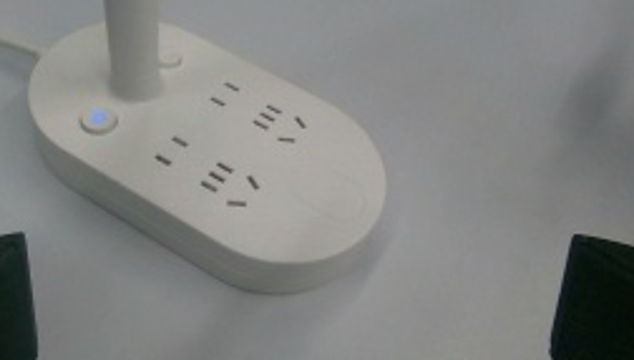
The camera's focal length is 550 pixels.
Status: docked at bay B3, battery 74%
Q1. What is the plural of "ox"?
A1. Oxen

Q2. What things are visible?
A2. A white power strip base with sockets, buttons, an upright post and a cord, plus dark gripper fingers.

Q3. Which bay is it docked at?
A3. Bay B3

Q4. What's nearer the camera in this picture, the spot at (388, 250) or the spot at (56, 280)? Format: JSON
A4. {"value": "spot at (56, 280)"}

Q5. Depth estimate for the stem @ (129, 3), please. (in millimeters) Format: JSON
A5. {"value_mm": 210}

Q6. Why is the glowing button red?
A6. It isn't red; it glows blue.

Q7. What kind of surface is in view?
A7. It is a plain, pale grey or white surface.

